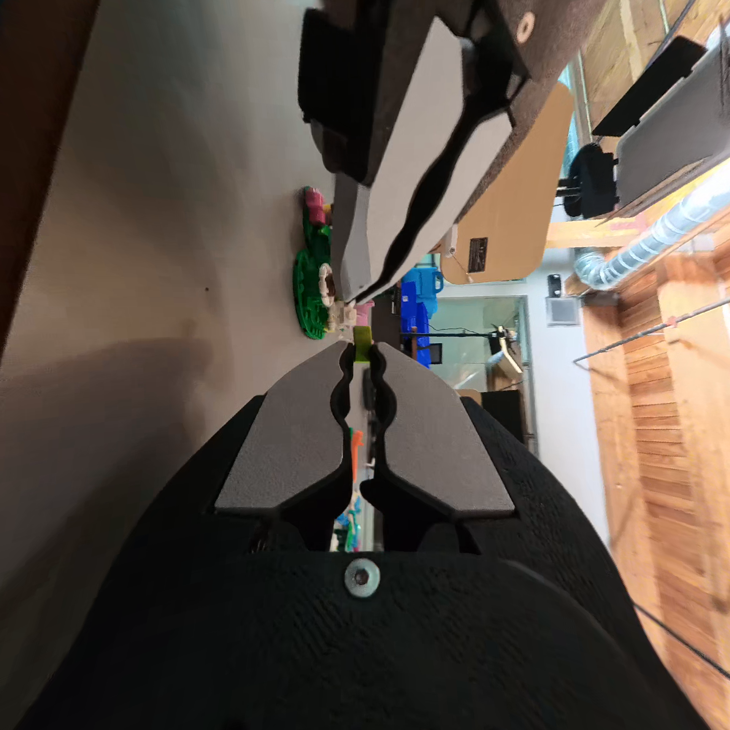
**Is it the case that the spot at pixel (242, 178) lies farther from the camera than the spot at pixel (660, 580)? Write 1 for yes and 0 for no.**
0

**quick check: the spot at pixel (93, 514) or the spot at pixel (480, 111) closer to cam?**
spot at pixel (93, 514)

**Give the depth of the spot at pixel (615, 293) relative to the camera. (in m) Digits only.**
3.855

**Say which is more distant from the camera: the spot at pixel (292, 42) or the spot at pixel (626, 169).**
spot at pixel (626, 169)

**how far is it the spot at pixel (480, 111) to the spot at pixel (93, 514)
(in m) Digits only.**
0.164

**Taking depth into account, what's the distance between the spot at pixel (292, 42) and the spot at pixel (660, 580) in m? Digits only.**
4.974

